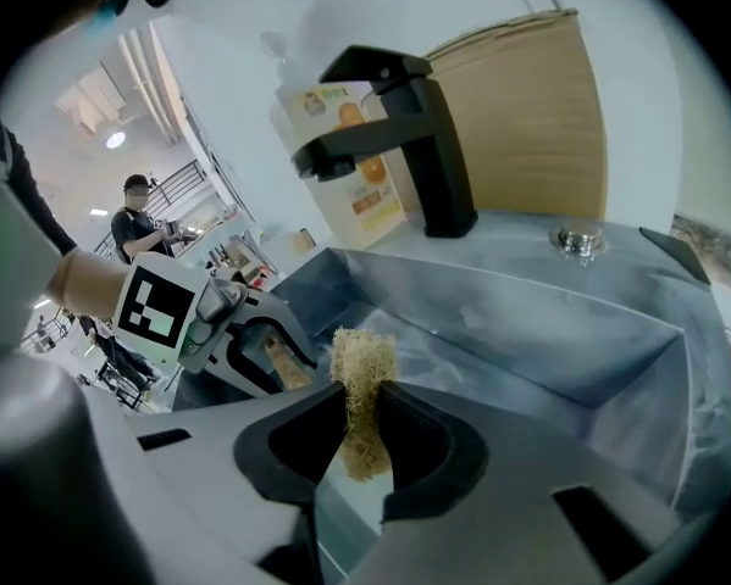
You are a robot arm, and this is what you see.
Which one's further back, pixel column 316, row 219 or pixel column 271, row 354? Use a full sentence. Looking at pixel column 316, row 219 and pixel column 271, row 354, the one further back is pixel column 316, row 219.
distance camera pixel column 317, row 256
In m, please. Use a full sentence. Along the camera's viewing axis, pixel column 317, row 256 is 0.316 meters out.
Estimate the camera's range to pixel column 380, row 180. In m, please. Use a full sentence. Pixel column 380, row 180 has a depth from the camera of 0.212 meters.
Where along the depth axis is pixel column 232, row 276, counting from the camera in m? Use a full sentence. From where the picture was taken, pixel column 232, row 276 is about 0.183 meters away.
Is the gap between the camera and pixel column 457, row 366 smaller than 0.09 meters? Nope
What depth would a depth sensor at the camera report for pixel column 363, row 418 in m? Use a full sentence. The range from the camera to pixel column 363, row 418 is 0.092 meters.
